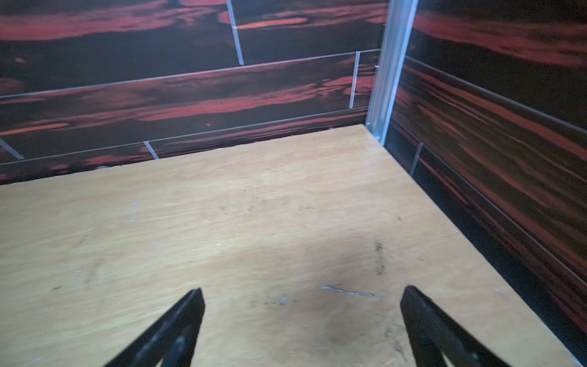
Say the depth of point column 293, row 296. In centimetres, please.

Estimated at 22.9 cm.

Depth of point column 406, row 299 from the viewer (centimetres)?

About 9.2 cm from the camera.

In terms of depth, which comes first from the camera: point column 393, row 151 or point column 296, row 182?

Point column 296, row 182 is nearer the lens.

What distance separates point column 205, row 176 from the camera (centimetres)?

It's roughly 38.9 cm from the lens.

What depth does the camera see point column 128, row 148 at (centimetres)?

Roughly 42.3 cm from the viewpoint.

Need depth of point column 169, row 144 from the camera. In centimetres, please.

I'd estimate 43.5 cm.

